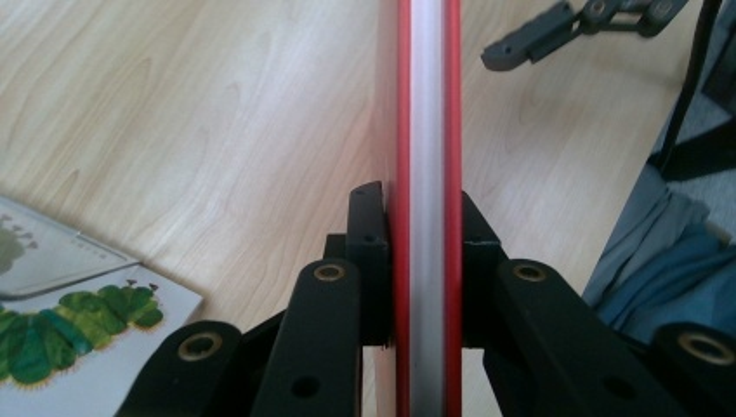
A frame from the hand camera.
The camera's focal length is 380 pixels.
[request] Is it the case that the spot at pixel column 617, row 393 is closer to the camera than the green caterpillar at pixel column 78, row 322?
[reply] yes
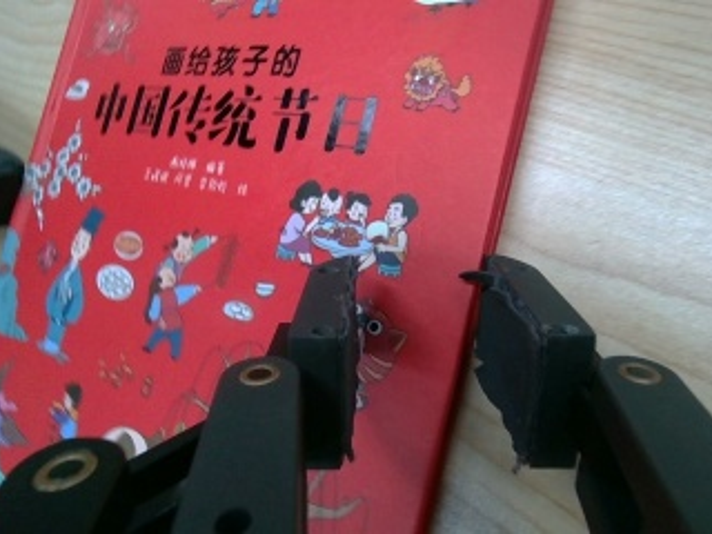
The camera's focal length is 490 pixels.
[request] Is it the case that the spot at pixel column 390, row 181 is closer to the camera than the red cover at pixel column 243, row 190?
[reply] yes
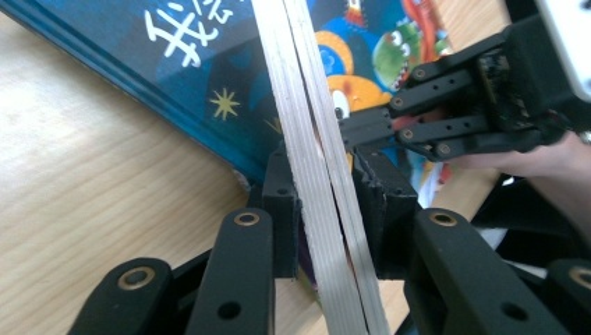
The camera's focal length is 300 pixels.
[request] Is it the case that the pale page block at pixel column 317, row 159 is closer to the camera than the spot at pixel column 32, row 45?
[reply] yes
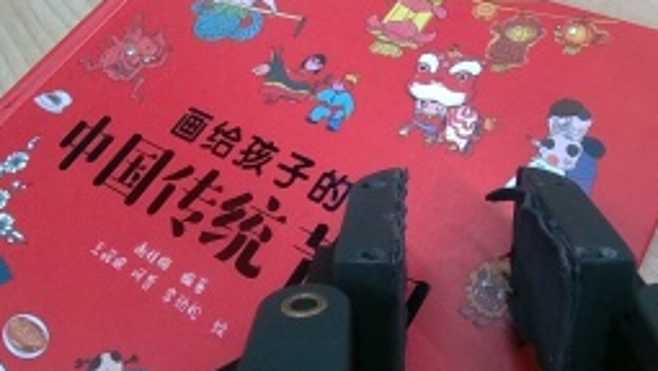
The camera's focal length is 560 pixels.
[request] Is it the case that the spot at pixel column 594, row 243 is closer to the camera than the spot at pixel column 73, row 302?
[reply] yes
